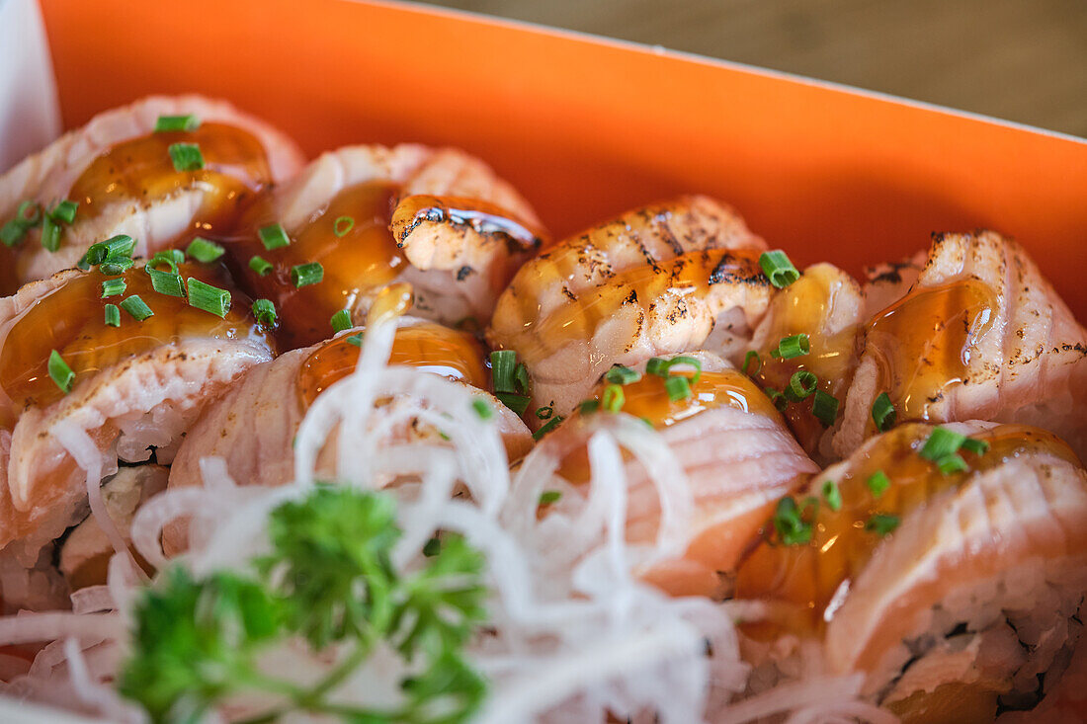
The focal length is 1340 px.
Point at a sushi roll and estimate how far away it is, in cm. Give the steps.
Pixel: (297, 386)
Edge pixels: (177, 454), (484, 357)
Span in pixels = sqrt((484 - 177)^2 + (454 - 357)^2) = 322 px
Physical span: about 3.9 cm
Distance from the camera = focal length * physical span / span in pixels = 1340 * 3.9 / 322 = 16.2 cm
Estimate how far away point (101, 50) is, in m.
0.22
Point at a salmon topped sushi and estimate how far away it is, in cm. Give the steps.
Pixel: (383, 238)
Edge pixels: (229, 258), (536, 218)
Span in pixels = sqrt((536 - 229)^2 + (258 - 218)^2) = 310 px
Physical span: about 4.3 cm
Distance from the camera = focal length * physical span / span in pixels = 1340 * 4.3 / 310 = 18.6 cm
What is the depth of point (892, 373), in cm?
16.5
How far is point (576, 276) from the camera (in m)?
0.17
